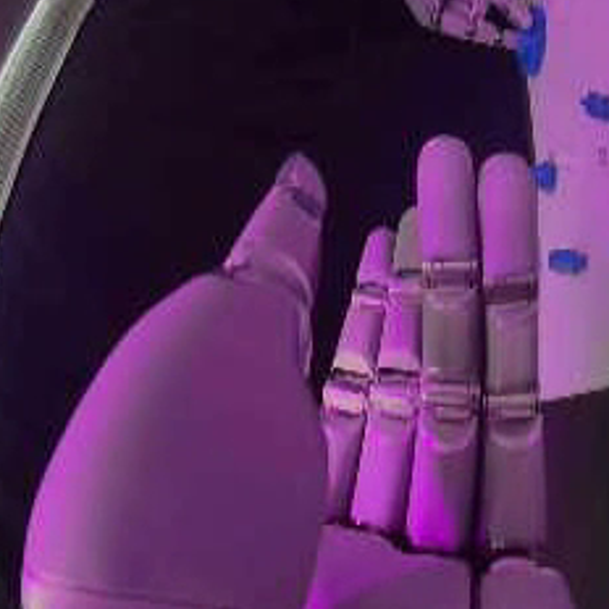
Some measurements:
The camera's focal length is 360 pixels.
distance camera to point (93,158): 37.4 inches
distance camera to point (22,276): 37.0 inches
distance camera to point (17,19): 42.9 inches
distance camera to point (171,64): 36.8 inches
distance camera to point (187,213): 31.2 inches
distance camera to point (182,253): 30.5 inches
